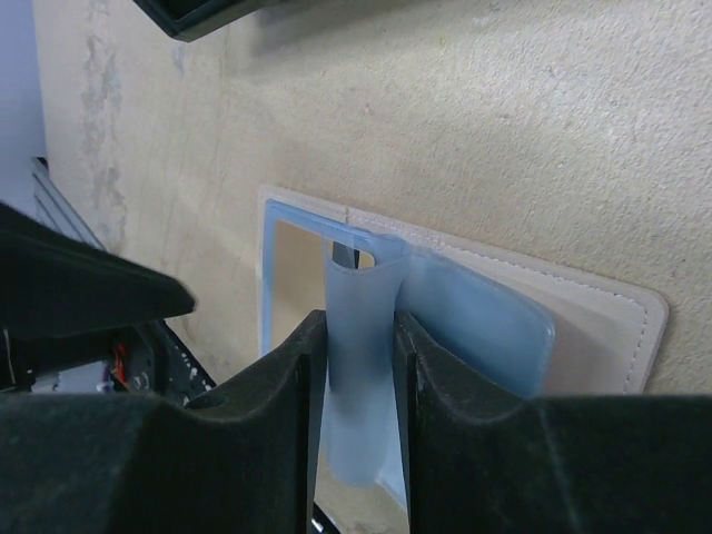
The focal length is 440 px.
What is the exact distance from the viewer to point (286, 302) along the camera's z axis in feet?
0.656

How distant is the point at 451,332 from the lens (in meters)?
0.136

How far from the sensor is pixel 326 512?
0.211 m

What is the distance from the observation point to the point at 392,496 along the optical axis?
0.572ft

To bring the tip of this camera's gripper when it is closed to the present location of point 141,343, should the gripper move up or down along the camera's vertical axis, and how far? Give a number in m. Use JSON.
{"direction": "down", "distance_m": 0.038}

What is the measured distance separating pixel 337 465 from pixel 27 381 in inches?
11.07

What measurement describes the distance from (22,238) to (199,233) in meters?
0.129

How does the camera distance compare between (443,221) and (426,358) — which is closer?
(426,358)

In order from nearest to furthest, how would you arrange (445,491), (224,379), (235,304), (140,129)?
(445,491) → (235,304) → (224,379) → (140,129)

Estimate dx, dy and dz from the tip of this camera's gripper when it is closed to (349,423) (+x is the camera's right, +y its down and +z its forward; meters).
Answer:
(-0.004, 0.037, 0.003)

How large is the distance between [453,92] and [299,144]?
0.073m

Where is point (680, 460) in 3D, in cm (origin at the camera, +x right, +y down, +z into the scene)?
(2.3, 1.3, 3.1)

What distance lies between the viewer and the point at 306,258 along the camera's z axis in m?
0.185

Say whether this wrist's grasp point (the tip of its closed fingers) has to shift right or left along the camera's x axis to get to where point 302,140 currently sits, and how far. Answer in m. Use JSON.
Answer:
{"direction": "left", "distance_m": 0.024}

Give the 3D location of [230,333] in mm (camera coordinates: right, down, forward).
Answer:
(-75, 34, 248)

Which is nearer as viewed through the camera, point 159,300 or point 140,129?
point 159,300

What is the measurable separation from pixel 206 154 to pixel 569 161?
189mm

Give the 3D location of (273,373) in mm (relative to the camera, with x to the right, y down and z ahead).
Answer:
(-19, 21, 90)

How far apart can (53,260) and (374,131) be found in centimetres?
10.8

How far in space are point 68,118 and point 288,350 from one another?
43.5 cm

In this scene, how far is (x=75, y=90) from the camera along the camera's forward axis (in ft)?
1.248

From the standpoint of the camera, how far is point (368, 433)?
6.11 inches

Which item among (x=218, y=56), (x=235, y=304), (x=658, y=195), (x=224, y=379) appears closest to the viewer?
(x=658, y=195)

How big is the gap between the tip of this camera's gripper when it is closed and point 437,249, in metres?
0.036

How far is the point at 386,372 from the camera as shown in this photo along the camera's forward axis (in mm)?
148

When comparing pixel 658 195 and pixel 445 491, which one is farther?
pixel 658 195

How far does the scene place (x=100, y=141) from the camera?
0.355m
